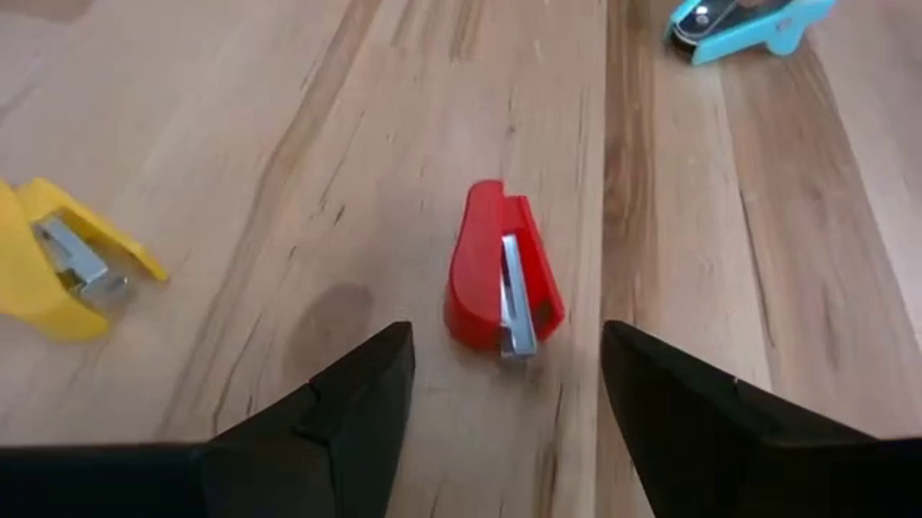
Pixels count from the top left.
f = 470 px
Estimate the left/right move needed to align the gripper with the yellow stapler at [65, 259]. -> Left by 9.9 cm.
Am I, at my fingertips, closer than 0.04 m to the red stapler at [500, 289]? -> Yep.
